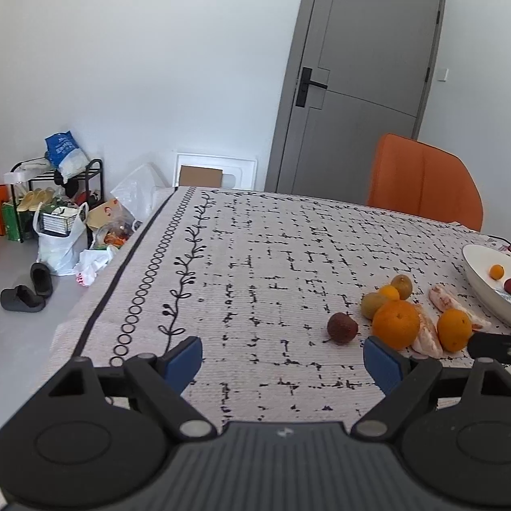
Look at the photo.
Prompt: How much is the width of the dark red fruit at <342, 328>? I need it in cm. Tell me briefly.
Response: Looks like 2.5 cm.

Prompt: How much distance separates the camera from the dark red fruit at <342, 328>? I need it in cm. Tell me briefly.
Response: Roughly 22.9 cm.

